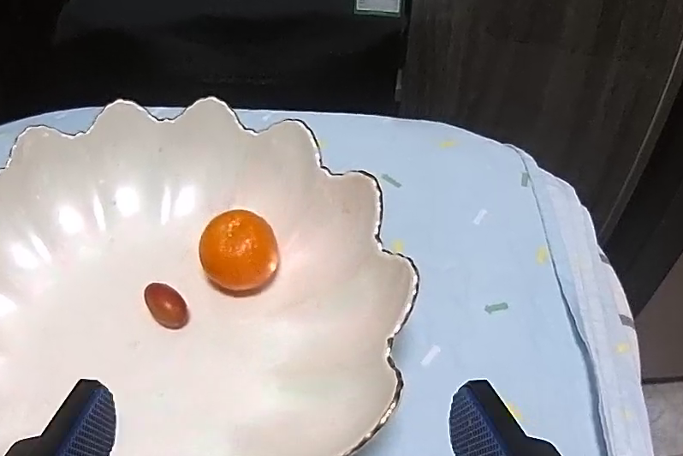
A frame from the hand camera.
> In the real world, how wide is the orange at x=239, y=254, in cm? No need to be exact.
4 cm
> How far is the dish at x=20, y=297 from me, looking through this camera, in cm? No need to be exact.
30 cm
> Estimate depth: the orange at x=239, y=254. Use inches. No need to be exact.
11 in
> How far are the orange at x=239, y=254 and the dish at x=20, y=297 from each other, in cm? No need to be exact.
14 cm
